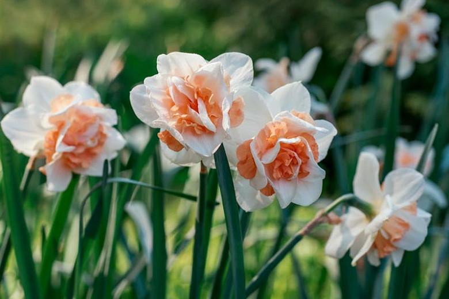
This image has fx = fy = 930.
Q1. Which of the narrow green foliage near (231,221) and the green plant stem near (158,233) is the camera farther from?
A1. The green plant stem, it's more distant.

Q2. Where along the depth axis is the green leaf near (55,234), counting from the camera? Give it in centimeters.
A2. Estimated at 75.4 cm.

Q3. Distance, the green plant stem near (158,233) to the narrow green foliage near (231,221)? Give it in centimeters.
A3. Best guess: 13.3 cm.

